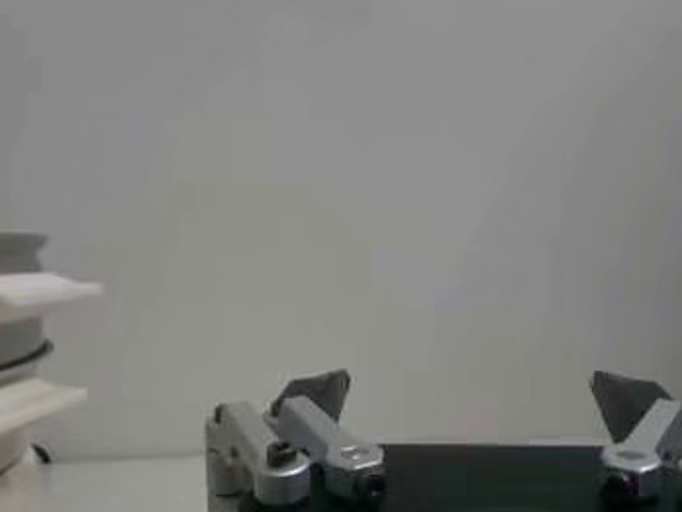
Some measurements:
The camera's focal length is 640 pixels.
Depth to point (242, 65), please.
668 mm.
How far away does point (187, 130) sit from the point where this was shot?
676 mm.
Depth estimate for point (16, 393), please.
388 mm.
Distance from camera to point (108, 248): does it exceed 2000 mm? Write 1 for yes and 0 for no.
0
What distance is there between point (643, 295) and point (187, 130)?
514 mm.
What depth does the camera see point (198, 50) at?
670 mm.
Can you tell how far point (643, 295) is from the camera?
665 mm.
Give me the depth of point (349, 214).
671 mm.
